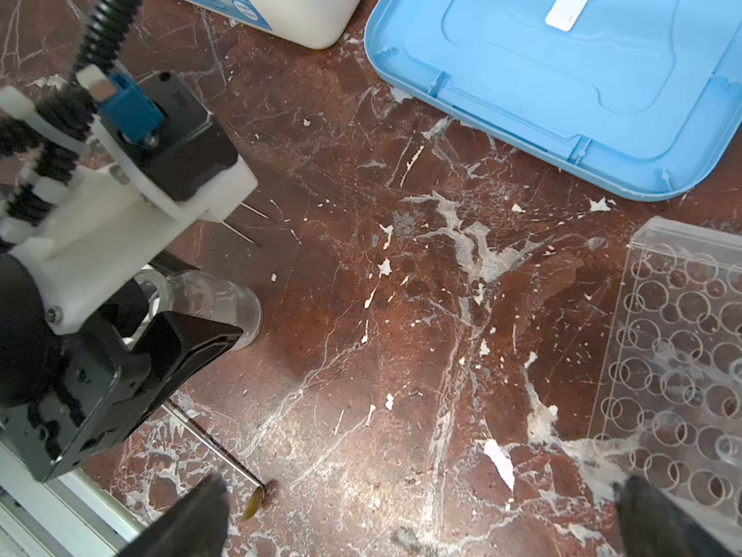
Prompt: From the camera's view, is it false that the blue lid is to the right of the gripper?
Response: No

Prompt: Which way, left or right, is the correct direction to pan the camera to centre the blue lid?
Response: Right

